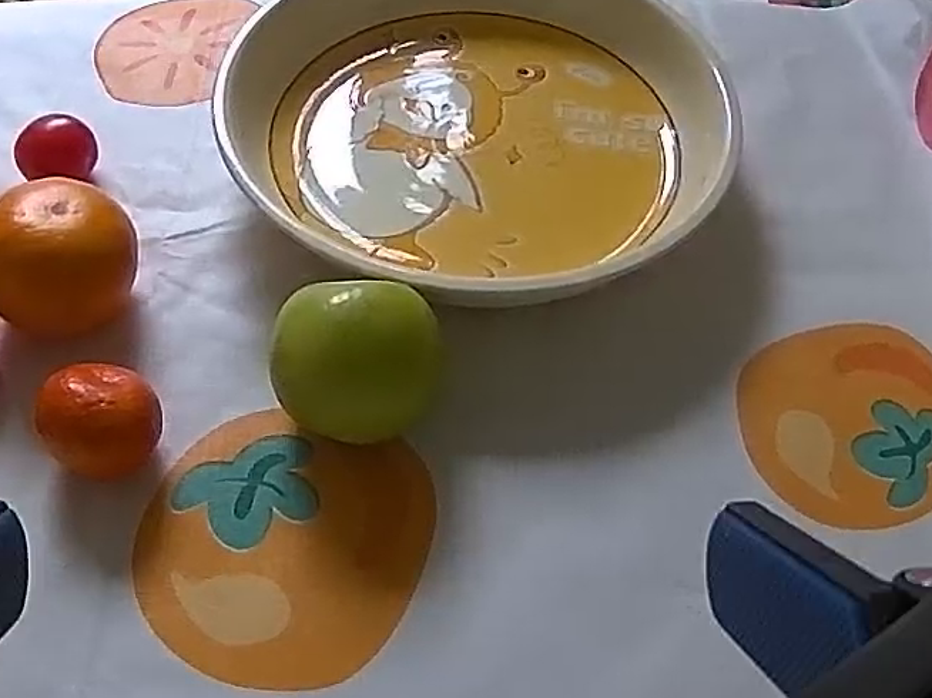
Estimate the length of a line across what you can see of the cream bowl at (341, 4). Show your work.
True size ~ 19.9 cm
Edge pixels: (215, 81), (735, 167)
Size in the image = sqrt((735 - 215)**2 + (167 - 81)**2) = 527 px
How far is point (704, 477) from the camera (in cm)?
32.7
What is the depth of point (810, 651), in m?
0.101
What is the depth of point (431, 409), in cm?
34.7
